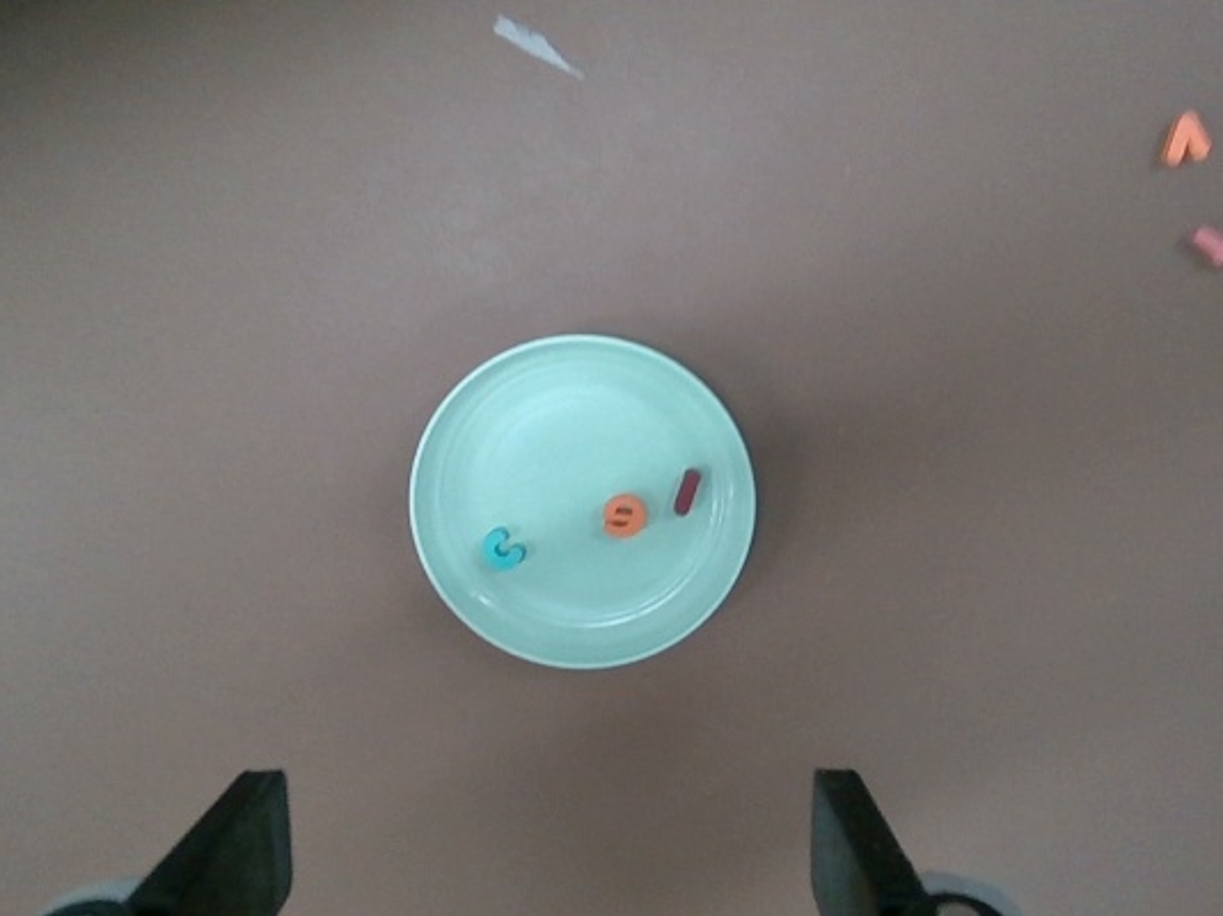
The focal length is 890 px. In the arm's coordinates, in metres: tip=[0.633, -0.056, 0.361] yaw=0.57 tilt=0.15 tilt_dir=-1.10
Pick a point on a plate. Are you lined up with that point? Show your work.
Plate: at (569, 422)
Spot straight below the gripper: (600, 413)
Gap right in the image ≈ -0.018 m
Gap up in the image ≈ -0.005 m
Image right, in the arm's axes = (cos(yaw), sin(yaw)) = (cos(0.57), sin(0.57)) = (0.842, 0.540)
Image up, in the arm's axes = (-sin(yaw), cos(yaw)) = (-0.540, 0.842)
Move = gap right × image right + gap up × image up = -0.018 × (0.842, 0.540) + (-0.005) × (-0.540, 0.842) = (-0.012, -0.014) m
Goal = tip + move = (0.633, -0.056) + (-0.012, -0.014) = (0.621, -0.070) m
Distance to move = √((-0.012)² + (-0.014)²) = 0.018 m
Lined up (within 0.02 m)? 0.018 < 0.02, so yes
